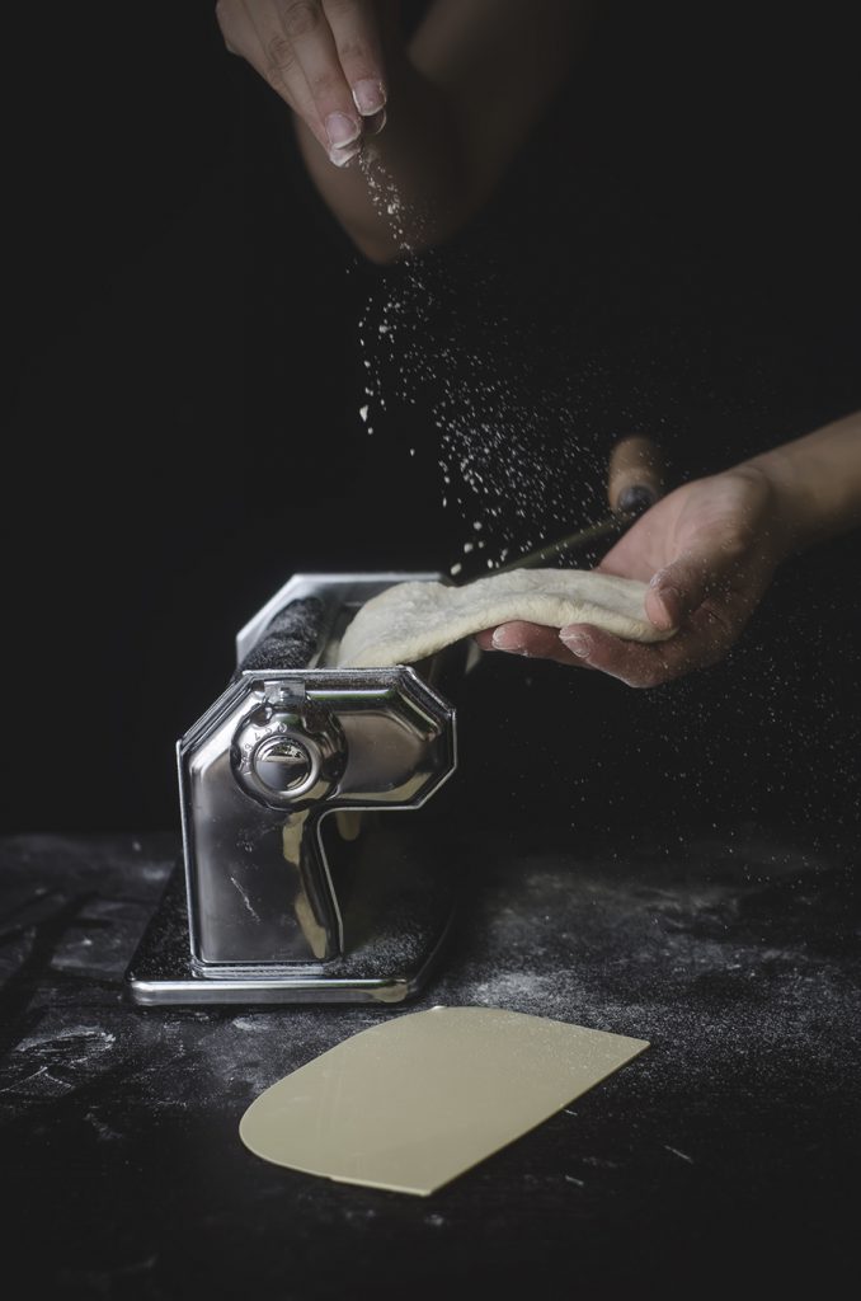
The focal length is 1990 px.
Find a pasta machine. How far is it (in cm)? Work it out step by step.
Location: (310, 820)
Edges: (263, 999), (376, 574)
Size in pixels = √((376 - 263)² + (999 - 574)²) = 440 px
Real size ≈ 17.0 cm
Distance = focal length · real size / size in pixels = 1990 · 17.0 / 440 = 76.9 cm
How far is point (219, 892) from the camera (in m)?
0.77
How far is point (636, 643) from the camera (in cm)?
83.3
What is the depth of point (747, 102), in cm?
99.4
